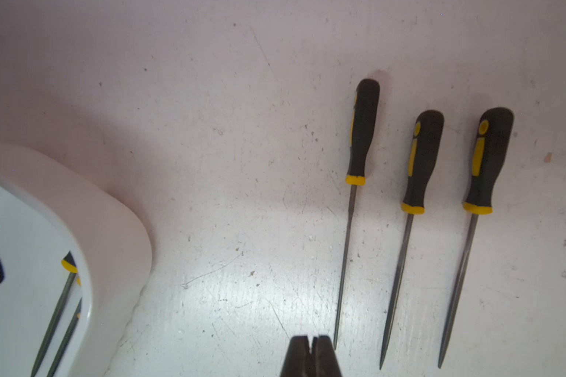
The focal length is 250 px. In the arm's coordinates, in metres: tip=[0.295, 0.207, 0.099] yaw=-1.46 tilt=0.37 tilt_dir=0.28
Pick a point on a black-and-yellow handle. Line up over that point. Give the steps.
Black-and-yellow handle: at (497, 119)
Where the gripper would land: (324, 269)
Gap right in the image ≈ 0.104 m
Gap up in the image ≈ 0.097 m
Image right, in the arm's axes = (cos(yaw), sin(yaw)) = (cos(-1.46), sin(-1.46)) = (0.111, -0.994)
Image up, in the arm's axes = (-sin(yaw), cos(yaw)) = (0.994, 0.111)
Move = gap right × image right + gap up × image up = 0.104 × (0.111, -0.994) + 0.097 × (0.994, 0.111) = (0.108, -0.093) m
Target = tip + move = (0.295, 0.207) + (0.108, -0.093) = (0.403, 0.114) m
Distance to move = √(0.108² + (-0.093)²) = 0.143 m
Lined up before the move (within 0.02 m)? 0.143 ≥ 0.02, so no
